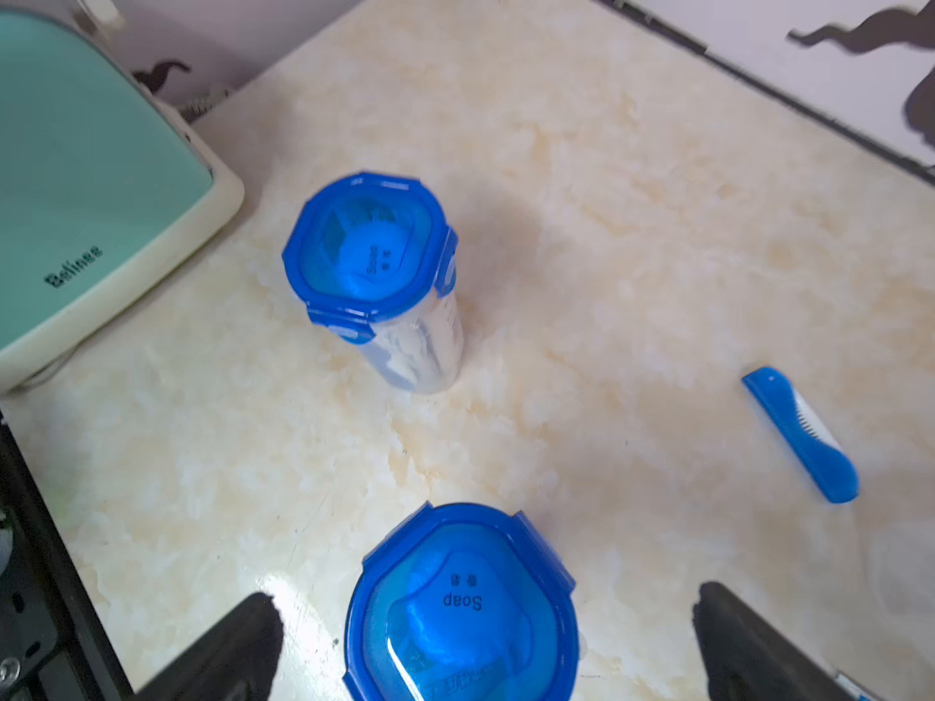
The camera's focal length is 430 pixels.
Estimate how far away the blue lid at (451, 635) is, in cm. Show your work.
Physical size ≈ 8.5 cm
Edge pixels: (346, 635), (577, 635)
Size in pixels = 577 − 346 = 231 px
Depth = focal length × physical size / size in pixels = 430 × 8.5 / 231 = 15.8 cm
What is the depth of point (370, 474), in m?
0.327
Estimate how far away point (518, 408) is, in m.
0.336
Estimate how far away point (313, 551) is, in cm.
31.1
